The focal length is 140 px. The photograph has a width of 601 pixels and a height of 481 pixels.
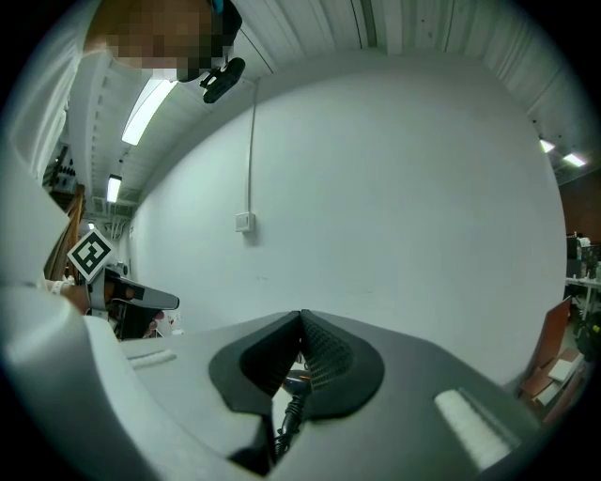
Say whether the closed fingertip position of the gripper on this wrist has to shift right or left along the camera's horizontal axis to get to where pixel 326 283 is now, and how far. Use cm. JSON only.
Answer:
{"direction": "right", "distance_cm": 10.7}

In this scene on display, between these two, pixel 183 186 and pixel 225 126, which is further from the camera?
pixel 183 186

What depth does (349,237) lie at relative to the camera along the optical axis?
1.629 feet

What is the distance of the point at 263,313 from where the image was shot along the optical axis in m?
0.610

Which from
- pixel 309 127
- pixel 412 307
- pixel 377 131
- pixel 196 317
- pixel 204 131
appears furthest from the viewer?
pixel 204 131

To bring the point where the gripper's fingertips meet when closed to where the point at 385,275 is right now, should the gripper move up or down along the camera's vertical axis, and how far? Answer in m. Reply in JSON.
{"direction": "down", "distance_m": 0.078}

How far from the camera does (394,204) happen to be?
44.2 cm

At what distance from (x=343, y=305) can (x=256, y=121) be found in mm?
1090

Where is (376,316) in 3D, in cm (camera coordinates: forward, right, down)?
(43.7, 27.4, 28.1)

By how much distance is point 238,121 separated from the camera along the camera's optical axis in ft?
2.580

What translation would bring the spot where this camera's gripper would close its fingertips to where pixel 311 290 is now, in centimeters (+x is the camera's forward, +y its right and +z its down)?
(43.0, 5.2, 15.4)

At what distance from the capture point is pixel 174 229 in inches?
39.59

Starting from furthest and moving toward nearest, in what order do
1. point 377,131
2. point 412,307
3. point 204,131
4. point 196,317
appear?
point 204,131 > point 196,317 > point 377,131 > point 412,307

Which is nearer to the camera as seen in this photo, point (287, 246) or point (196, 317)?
point (287, 246)

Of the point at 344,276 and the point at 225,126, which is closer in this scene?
the point at 344,276

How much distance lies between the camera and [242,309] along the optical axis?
2.155ft

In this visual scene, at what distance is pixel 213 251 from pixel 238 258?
21.3cm

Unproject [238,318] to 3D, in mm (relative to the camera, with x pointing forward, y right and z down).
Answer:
(664, -324, 432)

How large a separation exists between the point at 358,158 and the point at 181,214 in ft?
4.238

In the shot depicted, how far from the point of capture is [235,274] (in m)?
0.687

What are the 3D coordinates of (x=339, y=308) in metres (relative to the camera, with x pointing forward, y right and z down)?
(0.490, 0.148, 0.265)

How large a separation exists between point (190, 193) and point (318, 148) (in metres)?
1.018

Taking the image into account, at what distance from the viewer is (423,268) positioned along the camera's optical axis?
1.280ft

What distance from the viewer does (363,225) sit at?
18.91 inches

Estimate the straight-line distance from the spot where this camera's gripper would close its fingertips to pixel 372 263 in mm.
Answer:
441

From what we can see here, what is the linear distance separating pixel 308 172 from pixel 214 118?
1174 mm

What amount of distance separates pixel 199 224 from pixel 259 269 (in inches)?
22.87
